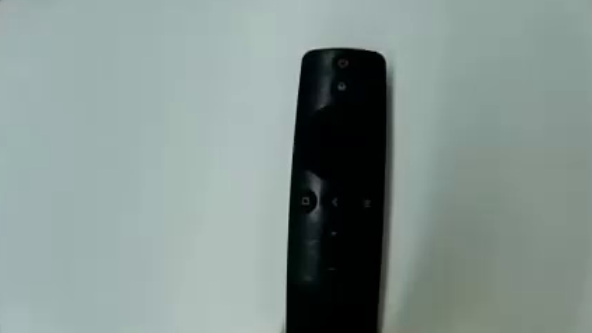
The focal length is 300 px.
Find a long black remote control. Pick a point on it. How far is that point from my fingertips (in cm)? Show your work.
Where the fingertips would meet: pixel (329, 305), depth ~ 12.4 cm
Long black remote control: pixel (337, 189), depth ~ 11.0 cm
Ahead = object depth - fingertip depth = 11.0 - 12.4 = -1.4 cm
Right of the fingertips ~ 0.4 cm
Down from the fingertips ~ -5.1 cm
Total distance = sqrt(ahead**2 + right**2 + down**2) = sqrt((-1.4)**2 + 0.4**2 + (-5.1)**2) = 5.3 cm
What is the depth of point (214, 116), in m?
0.14
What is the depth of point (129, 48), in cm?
14.3
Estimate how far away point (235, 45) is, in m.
0.14
